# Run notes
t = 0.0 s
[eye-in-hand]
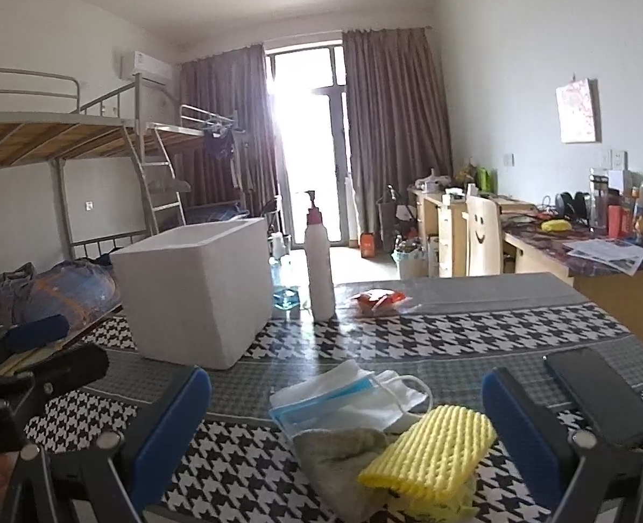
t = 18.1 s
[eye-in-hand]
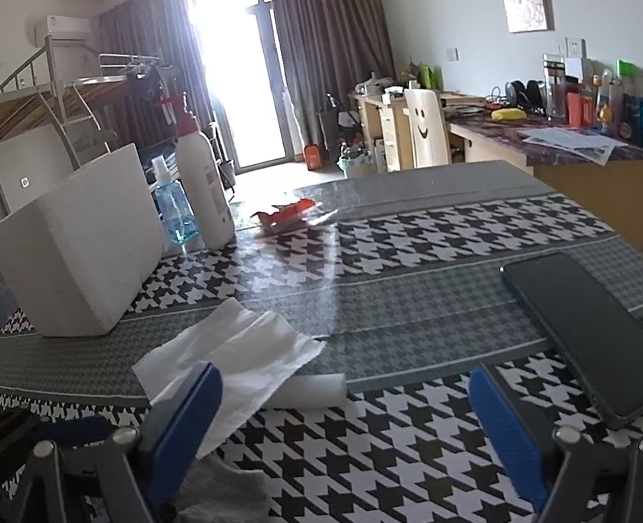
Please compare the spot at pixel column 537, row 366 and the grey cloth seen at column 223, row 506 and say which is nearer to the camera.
the grey cloth seen at column 223, row 506

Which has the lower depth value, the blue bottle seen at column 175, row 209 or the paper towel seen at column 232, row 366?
the paper towel

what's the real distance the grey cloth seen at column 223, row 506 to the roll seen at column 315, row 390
8.8cm

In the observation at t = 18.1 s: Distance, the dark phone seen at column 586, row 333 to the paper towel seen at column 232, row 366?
24.0cm

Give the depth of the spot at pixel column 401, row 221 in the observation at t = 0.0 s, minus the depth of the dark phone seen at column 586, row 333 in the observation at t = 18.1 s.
308.5cm

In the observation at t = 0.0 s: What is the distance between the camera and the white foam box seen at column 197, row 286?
37.2cm

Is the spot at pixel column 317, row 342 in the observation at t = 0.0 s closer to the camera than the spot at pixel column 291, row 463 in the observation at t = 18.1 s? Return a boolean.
false

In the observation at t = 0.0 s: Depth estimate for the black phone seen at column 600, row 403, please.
21.2cm

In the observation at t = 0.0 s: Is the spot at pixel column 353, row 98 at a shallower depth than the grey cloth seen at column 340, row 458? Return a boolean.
false

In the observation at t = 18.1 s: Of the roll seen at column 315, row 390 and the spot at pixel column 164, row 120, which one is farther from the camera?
the spot at pixel column 164, row 120

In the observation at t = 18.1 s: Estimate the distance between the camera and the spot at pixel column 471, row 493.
11.7cm

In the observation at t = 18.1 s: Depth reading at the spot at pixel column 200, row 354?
23.9cm

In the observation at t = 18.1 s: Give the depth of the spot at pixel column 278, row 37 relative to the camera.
300.8cm

